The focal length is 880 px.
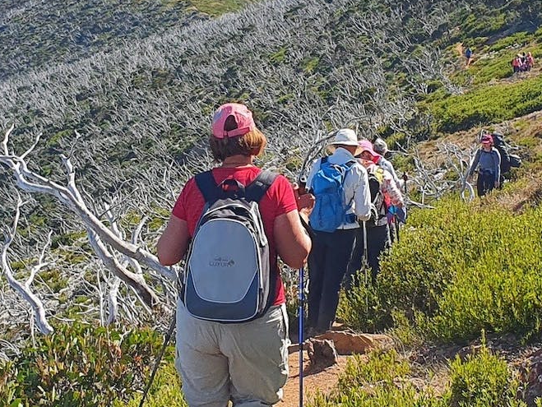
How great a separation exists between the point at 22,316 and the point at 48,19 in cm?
6286

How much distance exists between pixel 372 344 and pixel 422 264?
103cm

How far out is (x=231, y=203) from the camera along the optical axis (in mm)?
3417

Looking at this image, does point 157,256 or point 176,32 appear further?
point 176,32

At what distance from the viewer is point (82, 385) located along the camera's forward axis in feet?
13.0

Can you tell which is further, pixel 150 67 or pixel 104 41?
pixel 104 41

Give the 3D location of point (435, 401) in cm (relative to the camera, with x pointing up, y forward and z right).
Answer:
(-94, 409, 78)

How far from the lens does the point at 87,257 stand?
1788 centimetres

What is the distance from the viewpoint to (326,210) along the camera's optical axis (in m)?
6.18

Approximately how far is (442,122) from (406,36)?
15.6 m

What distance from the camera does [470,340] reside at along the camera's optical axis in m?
5.47

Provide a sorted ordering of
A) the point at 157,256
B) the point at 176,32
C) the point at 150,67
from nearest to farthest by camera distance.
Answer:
the point at 157,256 → the point at 150,67 → the point at 176,32

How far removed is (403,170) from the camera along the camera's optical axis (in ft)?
58.3

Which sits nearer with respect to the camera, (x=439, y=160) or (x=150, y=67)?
(x=439, y=160)

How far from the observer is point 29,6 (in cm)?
7529

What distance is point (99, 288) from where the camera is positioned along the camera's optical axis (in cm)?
699

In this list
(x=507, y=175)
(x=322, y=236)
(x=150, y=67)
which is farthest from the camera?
(x=150, y=67)

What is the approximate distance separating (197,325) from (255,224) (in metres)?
0.49

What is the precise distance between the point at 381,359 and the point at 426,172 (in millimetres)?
10394

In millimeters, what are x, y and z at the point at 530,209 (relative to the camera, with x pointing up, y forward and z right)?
(-55, 8094, 2460)

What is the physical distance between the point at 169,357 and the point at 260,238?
6.33ft

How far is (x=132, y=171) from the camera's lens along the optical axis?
30.2 meters

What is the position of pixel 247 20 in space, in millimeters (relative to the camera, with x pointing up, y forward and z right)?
(10417, 50400, -1284)
